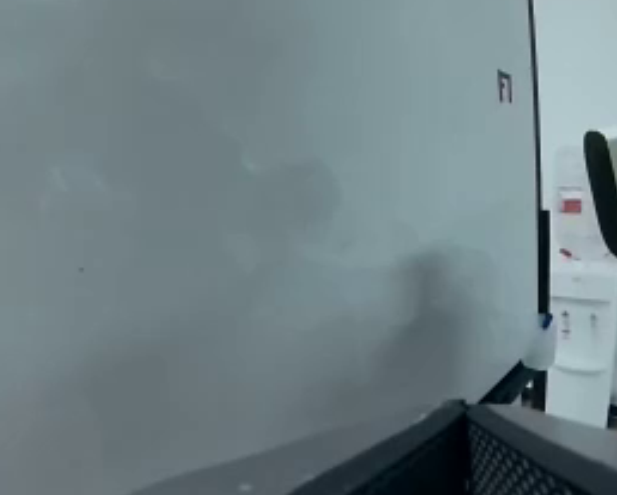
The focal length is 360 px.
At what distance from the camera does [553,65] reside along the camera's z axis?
4.024 feet

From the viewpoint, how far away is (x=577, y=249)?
3.799 ft

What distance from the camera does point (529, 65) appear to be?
0.59 meters

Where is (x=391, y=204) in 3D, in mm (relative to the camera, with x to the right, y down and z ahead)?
(95, -51, 420)

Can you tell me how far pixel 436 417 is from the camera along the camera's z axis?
0.09 m

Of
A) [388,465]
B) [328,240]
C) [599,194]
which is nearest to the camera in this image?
[388,465]

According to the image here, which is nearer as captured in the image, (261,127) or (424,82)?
(261,127)

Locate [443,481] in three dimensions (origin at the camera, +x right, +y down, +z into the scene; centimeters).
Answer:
(3.3, 6.7, 8.7)

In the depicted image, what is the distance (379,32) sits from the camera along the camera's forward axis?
38.1 centimetres

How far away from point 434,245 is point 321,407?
0.830ft

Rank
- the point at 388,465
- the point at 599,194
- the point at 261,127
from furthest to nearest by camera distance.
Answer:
the point at 261,127 → the point at 599,194 → the point at 388,465

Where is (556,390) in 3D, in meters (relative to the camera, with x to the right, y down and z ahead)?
(1.019, 0.663, 1.258)

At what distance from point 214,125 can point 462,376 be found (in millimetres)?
513

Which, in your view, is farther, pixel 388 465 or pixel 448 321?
pixel 448 321

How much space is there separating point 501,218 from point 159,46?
557 millimetres

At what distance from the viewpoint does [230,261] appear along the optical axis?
32.6cm

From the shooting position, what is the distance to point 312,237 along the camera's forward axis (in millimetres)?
368

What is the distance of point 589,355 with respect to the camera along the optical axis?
1124 mm

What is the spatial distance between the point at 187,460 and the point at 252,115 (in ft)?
1.00

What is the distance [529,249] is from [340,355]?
500 millimetres

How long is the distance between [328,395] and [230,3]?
0.40 metres

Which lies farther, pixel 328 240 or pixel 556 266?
pixel 556 266

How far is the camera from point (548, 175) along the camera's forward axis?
1.24 metres
